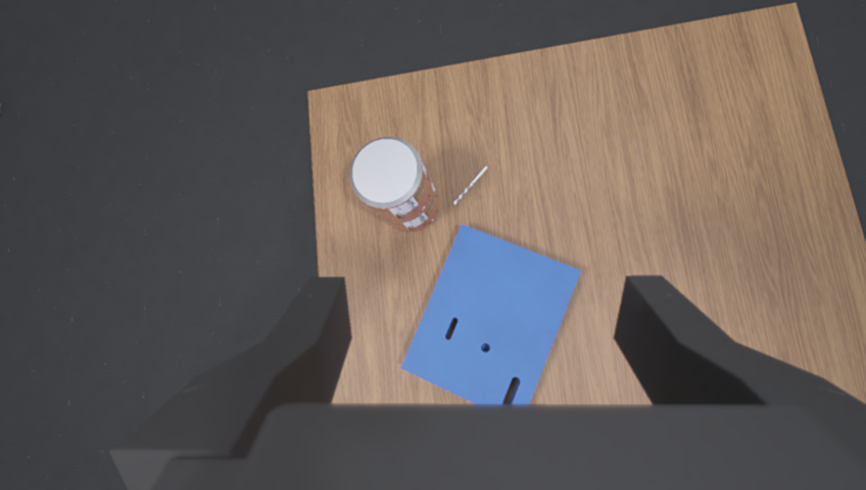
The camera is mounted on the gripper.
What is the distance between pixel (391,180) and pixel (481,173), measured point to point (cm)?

15 cm

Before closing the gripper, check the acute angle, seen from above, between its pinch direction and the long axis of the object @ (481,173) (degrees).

48 degrees

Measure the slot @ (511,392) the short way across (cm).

1 cm

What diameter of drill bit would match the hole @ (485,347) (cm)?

1 cm

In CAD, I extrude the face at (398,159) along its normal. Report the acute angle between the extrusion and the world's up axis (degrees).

0 degrees

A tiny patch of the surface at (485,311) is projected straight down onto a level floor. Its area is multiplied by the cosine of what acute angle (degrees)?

0 degrees

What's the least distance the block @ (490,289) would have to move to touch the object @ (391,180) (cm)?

3 cm

